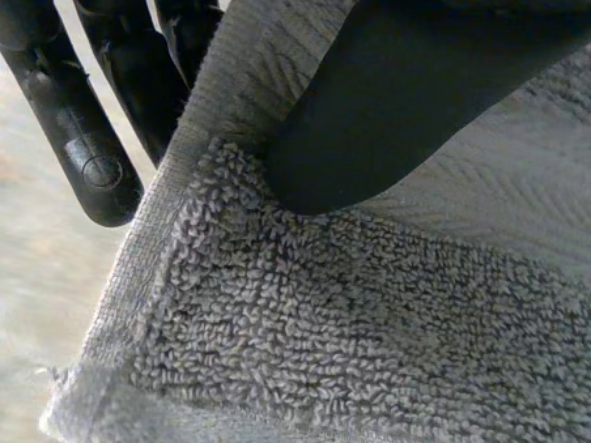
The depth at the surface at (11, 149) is 0.591m.
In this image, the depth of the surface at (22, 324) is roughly 0.601m.
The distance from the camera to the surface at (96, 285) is 0.631m.
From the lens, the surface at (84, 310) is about 0.626m away.
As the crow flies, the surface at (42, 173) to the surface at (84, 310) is 0.178m.
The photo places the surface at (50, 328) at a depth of 0.612m.
